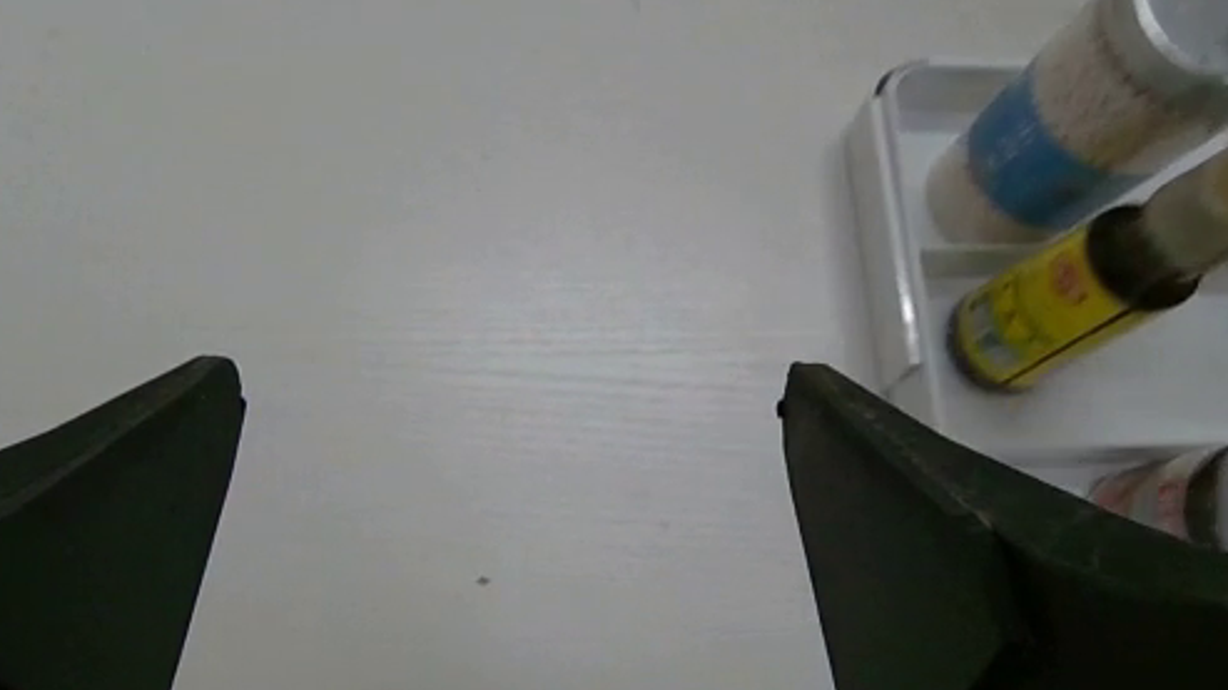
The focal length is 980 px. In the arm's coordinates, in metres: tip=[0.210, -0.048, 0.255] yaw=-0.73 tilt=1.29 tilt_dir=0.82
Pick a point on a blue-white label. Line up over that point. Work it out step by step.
Blue-white label: pixel (1034, 178)
Where the gripper would land: (493, 567)
Error right in the picture ≈ 0.193 m
Error up in the picture ≈ 0.128 m
Picture right, in the arm's axes = (cos(yaw), sin(yaw)) = (cos(-0.73), sin(-0.73)) = (0.745, -0.667)
Picture up, in the arm's axes = (-sin(yaw), cos(yaw)) = (0.667, 0.745)
Move = error right · picture right + error up · picture up = 0.193 · (0.745, -0.667) + 0.128 · (0.667, 0.745) = (0.229, -0.033) m
Target = tip + move = (0.210, -0.048) + (0.229, -0.033) = (0.439, -0.081) m
Length of the move = √(0.229² + (-0.033)²) = 0.231 m
Lined up before the move (within 0.02 m)? 0.231 ≥ 0.02, so no
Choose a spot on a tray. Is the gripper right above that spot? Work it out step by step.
Tray: pixel (1211, 374)
Where the gripper would land: (493, 567)
Error right in the picture ≈ 0.298 m
Error up in the picture ≈ 0.078 m
Picture right, in the arm's axes = (cos(yaw), sin(yaw)) = (cos(-0.73), sin(-0.73)) = (0.745, -0.667)
Picture up, in the arm's axes = (-sin(yaw), cos(yaw)) = (0.667, 0.745)
Move = error right · picture right + error up · picture up = 0.298 · (0.745, -0.667) + 0.078 · (0.667, 0.745) = (0.274, -0.141) m
Target = tip + move = (0.210, -0.048) + (0.274, -0.141) = (0.484, -0.189) m
Length of the move = √(0.274² + (-0.141)²) = 0.308 m
Lined up (within 0.02 m)? 0.308 ≥ 0.02, so no
